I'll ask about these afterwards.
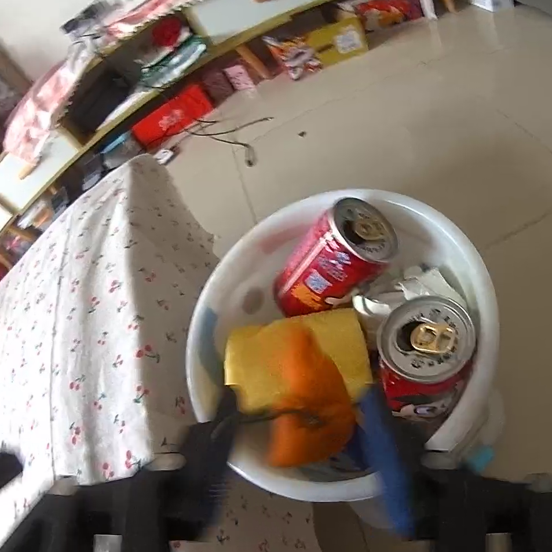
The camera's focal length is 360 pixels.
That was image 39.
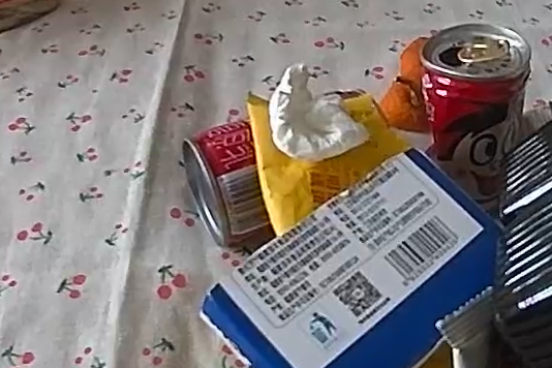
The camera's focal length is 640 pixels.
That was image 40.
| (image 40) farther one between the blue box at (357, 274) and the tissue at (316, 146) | the tissue |
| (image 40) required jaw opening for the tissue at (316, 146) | 3.4 centimetres |
